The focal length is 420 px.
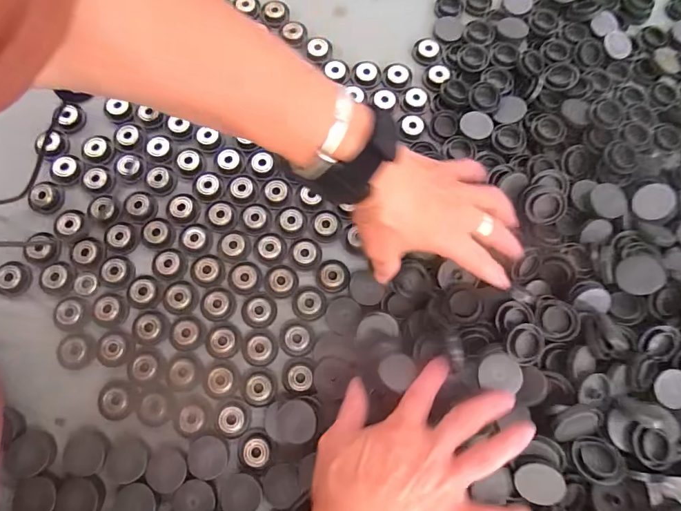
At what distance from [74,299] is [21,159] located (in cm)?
17.2

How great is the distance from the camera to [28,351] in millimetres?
354

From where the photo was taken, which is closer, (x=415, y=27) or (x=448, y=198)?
(x=448, y=198)

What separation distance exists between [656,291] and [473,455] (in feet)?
0.772

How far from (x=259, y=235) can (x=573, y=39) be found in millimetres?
402

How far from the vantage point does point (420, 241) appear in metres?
0.289

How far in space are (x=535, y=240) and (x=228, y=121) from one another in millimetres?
286

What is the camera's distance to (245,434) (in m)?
0.354

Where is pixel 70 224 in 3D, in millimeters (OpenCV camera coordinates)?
(-261, -30, 382)

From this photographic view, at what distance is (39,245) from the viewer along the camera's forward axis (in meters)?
0.364

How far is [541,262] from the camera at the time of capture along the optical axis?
382mm

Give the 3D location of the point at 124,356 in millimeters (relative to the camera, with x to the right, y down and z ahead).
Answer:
(-194, 91, 360)

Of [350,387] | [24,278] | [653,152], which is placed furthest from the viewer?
[653,152]

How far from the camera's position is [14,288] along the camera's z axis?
0.371 meters

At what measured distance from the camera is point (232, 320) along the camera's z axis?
38.2 cm

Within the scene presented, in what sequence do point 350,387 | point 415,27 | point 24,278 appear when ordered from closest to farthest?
point 350,387
point 24,278
point 415,27

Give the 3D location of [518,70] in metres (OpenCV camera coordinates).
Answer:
(0.187, -0.196, 0.461)

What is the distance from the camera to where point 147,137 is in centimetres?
41.8

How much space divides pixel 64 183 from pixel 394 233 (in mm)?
338

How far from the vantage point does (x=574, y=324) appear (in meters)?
0.360

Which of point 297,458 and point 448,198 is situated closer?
point 448,198

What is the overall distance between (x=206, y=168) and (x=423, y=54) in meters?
0.270
